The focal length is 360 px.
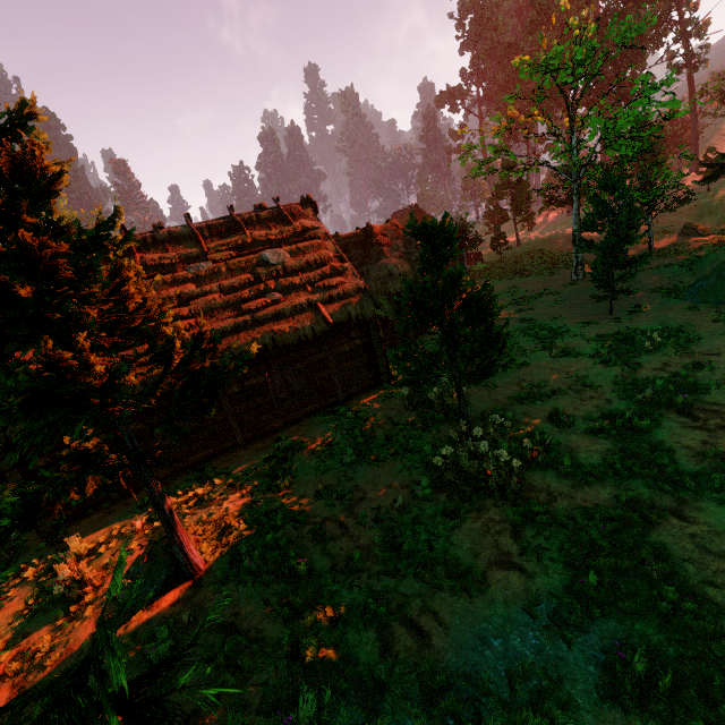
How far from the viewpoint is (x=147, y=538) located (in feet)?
29.9

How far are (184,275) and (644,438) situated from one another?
47.6 feet

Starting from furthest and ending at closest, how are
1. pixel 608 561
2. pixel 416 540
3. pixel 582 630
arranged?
1. pixel 416 540
2. pixel 608 561
3. pixel 582 630

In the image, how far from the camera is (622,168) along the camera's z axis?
22.1 metres

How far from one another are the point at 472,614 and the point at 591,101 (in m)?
61.5

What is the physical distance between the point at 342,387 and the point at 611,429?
8.77 meters

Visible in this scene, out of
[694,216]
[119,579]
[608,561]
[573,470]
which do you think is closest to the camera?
[119,579]

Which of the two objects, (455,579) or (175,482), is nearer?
(455,579)

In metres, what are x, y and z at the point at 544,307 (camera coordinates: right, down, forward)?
(10.63, -3.21, 21.20)

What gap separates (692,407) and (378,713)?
1009 centimetres

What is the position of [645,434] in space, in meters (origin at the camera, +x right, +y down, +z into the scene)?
(6.86, 1.75, 8.80)

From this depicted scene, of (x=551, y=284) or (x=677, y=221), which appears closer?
(x=551, y=284)

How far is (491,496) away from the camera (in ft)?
26.4

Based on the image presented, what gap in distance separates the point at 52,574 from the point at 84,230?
8572 millimetres

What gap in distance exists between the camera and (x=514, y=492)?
26.0ft

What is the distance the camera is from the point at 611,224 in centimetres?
1755

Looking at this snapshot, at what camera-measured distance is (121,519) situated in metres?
10.4

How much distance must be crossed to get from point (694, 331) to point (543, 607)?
13236 millimetres

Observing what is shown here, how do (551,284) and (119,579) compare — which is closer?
(119,579)

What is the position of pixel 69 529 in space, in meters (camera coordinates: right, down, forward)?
(-8.50, 4.85, 10.52)

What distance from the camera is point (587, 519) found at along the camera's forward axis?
22.0 ft

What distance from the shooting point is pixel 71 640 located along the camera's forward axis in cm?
676

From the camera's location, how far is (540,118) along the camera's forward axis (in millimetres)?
22688
